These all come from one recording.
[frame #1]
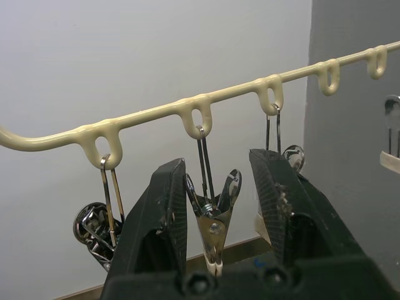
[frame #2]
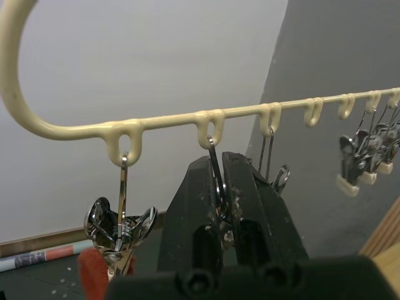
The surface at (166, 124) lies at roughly 115 mm from the camera.
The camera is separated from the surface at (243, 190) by 74 mm.
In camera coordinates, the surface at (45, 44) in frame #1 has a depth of 544 mm.
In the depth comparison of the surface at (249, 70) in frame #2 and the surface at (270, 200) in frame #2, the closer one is the surface at (270, 200) in frame #2.
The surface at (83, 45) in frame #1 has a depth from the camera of 573 mm.
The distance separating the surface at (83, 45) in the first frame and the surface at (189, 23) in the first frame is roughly 257 mm.
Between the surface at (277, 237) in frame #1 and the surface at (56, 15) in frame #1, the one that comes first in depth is the surface at (277, 237) in frame #1.
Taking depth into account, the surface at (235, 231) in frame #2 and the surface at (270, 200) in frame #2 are 14 mm apart.
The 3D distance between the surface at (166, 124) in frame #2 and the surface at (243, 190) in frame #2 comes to 55 mm.
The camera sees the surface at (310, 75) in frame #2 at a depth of 711 mm.
